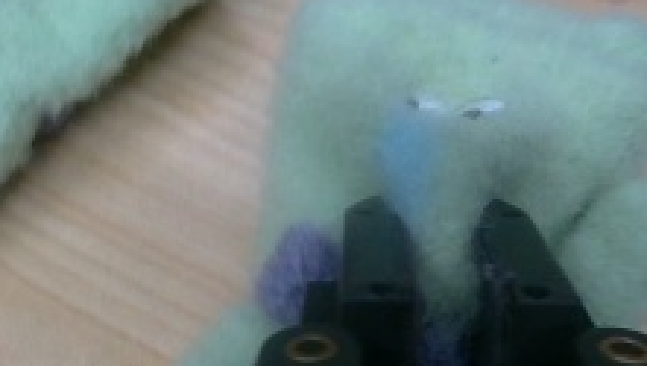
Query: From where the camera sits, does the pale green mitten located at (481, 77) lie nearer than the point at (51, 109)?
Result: yes
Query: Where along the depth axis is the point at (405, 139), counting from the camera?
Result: 0.09 m from the camera.
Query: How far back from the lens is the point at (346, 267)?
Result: I'd say 0.08 m.
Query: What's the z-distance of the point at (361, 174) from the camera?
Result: Estimated at 0.10 m.
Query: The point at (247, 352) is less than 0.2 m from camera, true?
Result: yes
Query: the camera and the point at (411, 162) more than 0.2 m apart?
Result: no
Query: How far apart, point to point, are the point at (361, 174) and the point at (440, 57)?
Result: Somewhere around 0.02 m.
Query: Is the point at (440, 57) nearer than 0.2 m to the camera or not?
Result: yes
